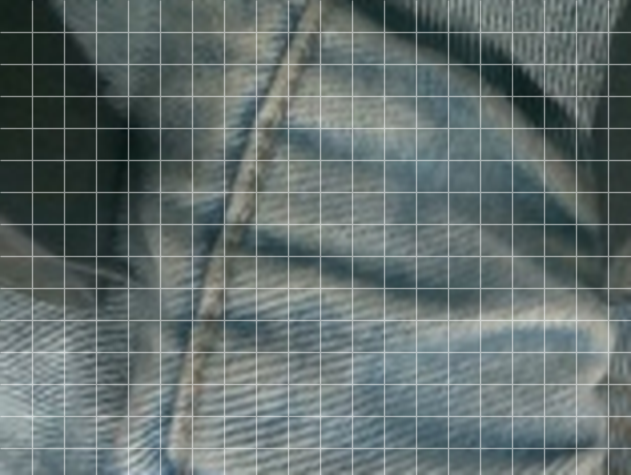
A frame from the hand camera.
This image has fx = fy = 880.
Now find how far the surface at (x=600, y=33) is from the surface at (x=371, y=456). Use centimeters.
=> 5.8
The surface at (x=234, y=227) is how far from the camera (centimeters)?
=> 9.7
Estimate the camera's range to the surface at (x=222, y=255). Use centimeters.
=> 9.7
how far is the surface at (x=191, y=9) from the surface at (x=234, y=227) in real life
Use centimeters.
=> 2.4
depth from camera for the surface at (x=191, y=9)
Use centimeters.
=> 9.7
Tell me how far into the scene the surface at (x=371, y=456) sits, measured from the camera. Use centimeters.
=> 9.9
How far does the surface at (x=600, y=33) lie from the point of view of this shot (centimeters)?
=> 10.4
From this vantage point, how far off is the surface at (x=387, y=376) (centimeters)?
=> 10.0
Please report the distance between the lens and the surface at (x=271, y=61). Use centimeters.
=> 9.6
